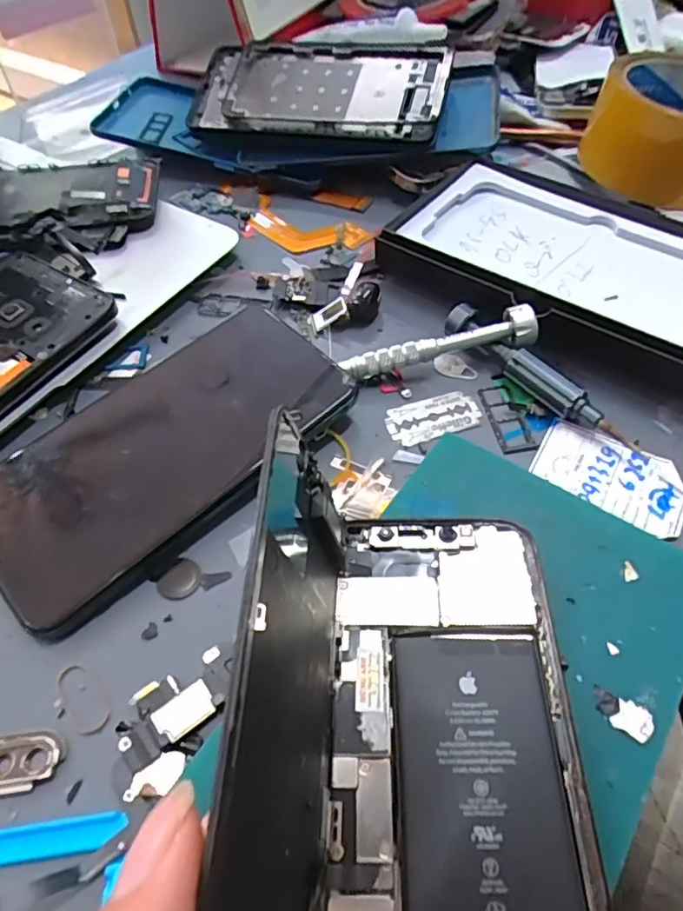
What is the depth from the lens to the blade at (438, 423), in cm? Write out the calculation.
Edges: (387, 432), (478, 406)
True size across the view ~ 4.2 cm
Apparent size = sqrt((478 - 387)**2 + (432 - 406)**2) = 95 px
Focal length ~ 570 px
Distance = focal length * true size / apparent size = 570 * 4.2 / 95 = 25.2 cm
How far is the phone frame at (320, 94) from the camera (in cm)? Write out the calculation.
Edges: (200, 92), (445, 96)
True size across the view ~ 15.9 cm
Apparent size = sqrt((445 - 200)**2 + (96 - 92)**2) = 245 px
Distance = focal length * true size / apparent size = 570 * 15.9 / 245 = 37.0 cm
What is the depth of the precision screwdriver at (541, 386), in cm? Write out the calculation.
Edges: (450, 310), (638, 450)
True size across the view ~ 10.5 cm
Apparent size = sqrt((638 - 450)**2 + (450 - 310)**2) = 234 px
Distance = focal length * true size / apparent size = 570 * 10.5 / 234 = 25.6 cm
